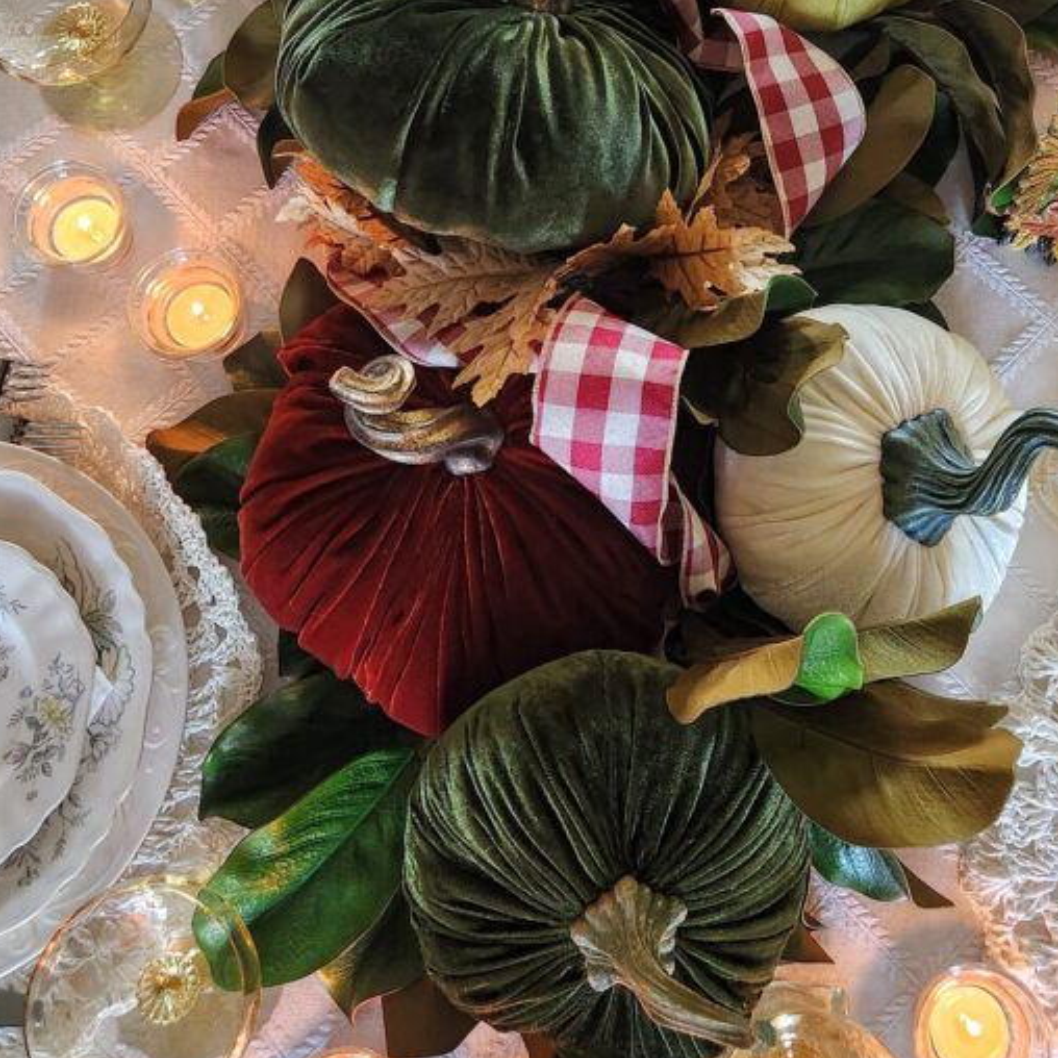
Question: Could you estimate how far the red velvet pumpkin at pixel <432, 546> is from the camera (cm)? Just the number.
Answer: 80.1

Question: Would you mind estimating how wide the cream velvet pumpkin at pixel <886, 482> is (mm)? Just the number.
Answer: 134

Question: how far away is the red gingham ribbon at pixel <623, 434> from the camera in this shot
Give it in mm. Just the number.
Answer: 760

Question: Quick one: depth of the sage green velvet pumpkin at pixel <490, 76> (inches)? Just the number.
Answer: 30.3

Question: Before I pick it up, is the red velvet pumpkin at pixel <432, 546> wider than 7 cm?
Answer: Yes

